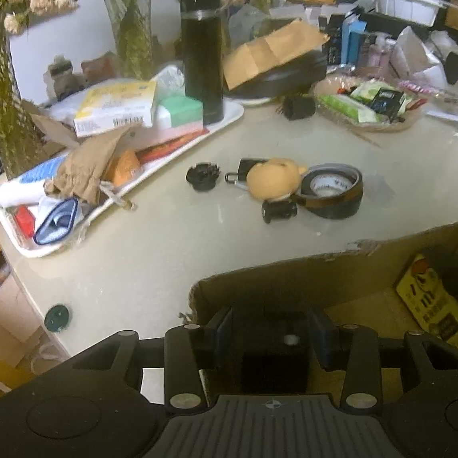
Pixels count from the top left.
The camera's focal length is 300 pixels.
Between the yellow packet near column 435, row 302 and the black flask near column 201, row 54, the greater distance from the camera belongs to the black flask.
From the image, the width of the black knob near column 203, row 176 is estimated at 41 millimetres.
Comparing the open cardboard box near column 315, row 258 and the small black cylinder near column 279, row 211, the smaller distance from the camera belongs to the open cardboard box.
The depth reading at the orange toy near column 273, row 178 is 293 millimetres.
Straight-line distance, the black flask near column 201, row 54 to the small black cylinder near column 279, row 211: 291 millimetres.
